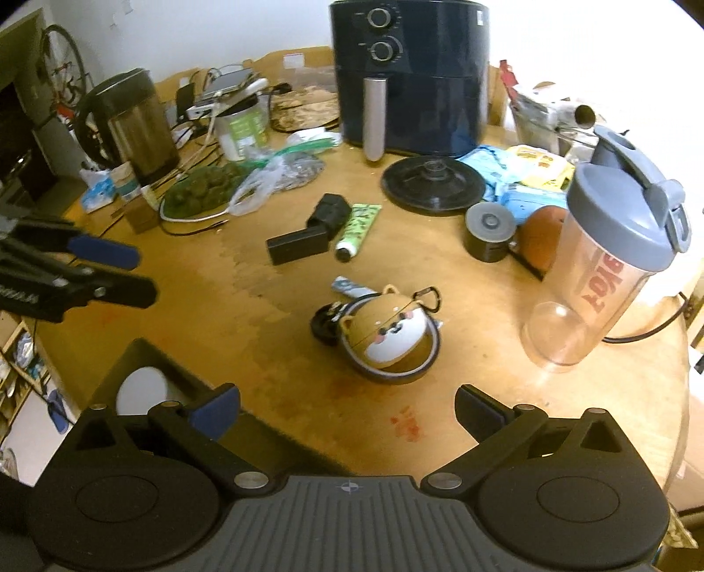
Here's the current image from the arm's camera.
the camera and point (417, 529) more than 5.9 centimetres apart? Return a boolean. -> false
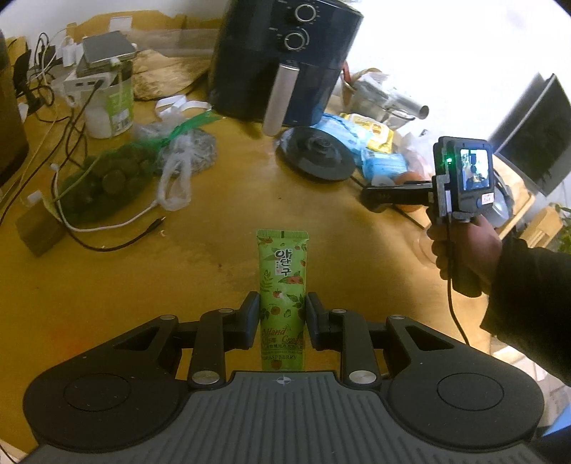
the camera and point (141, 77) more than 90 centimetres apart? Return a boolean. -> false
